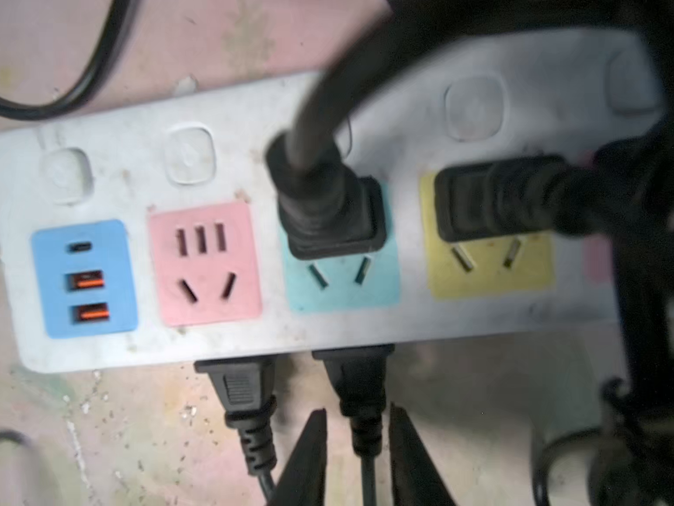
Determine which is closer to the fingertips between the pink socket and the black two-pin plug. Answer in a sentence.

The black two-pin plug is the nearer one.

